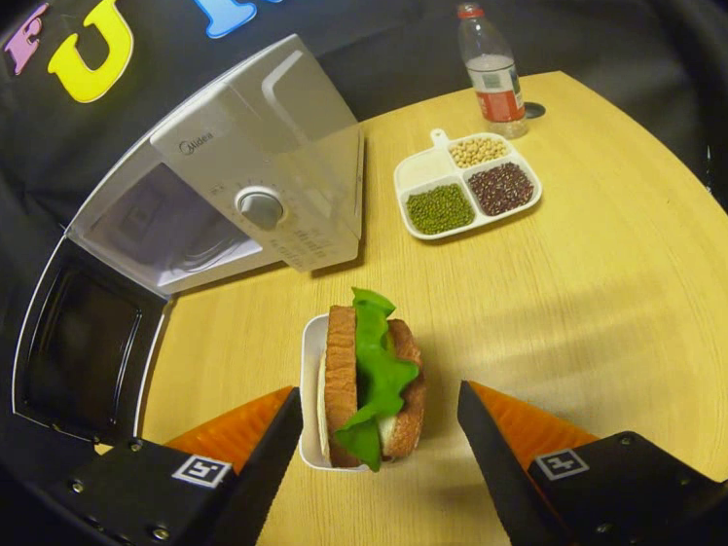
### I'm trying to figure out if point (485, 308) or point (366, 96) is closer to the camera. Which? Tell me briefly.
Depth-wise, of point (485, 308) and point (366, 96), the nearer is point (485, 308).

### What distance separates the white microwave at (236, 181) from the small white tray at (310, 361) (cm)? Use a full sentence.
As the crow flies, the white microwave at (236, 181) to the small white tray at (310, 361) is 18.4 centimeters.

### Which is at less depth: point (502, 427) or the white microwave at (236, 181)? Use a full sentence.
When point (502, 427) and the white microwave at (236, 181) are compared by distance to the camera, the closer is point (502, 427).

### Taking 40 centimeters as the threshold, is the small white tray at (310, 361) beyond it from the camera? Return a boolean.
false

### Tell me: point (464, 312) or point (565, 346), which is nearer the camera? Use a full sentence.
In the comparison between point (464, 312) and point (565, 346), the closer to the camera is point (565, 346).

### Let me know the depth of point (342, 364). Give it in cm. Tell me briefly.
Point (342, 364) is at a depth of 15.7 centimeters.

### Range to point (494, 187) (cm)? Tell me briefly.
Point (494, 187) lies at roughly 29.9 centimeters from the camera.

